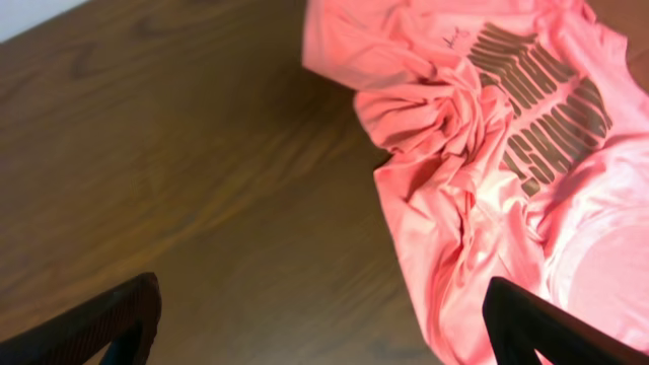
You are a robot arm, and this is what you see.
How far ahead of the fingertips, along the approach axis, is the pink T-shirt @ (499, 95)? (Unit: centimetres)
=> Something like 27 cm.
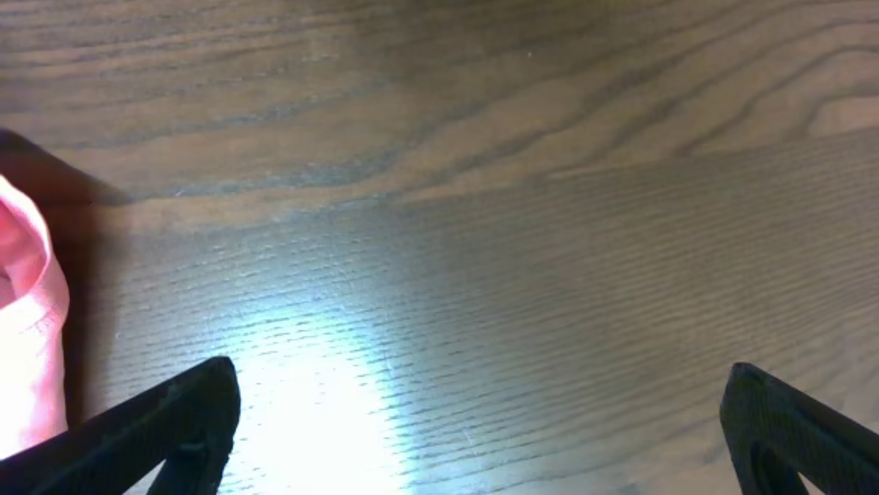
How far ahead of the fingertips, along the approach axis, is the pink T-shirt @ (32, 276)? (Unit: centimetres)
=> Something like 10 cm.
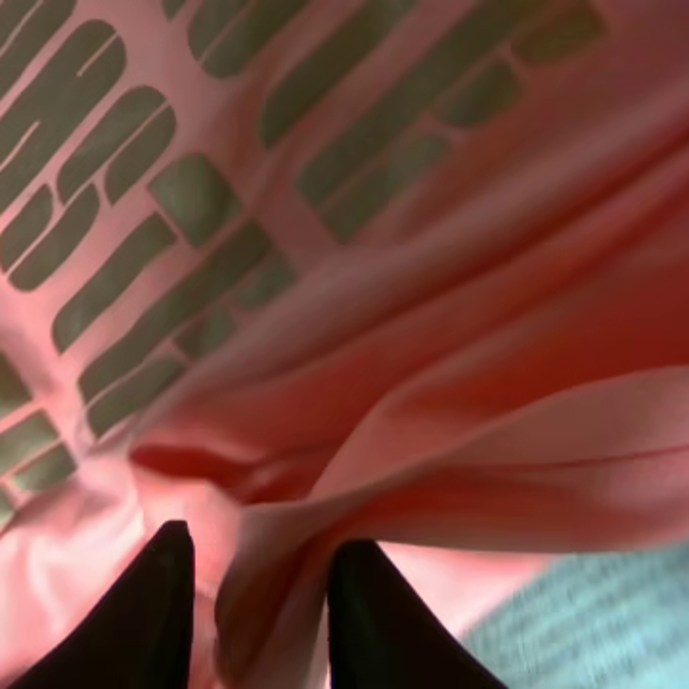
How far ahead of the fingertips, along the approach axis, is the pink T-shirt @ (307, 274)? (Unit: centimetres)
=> Something like 5 cm.
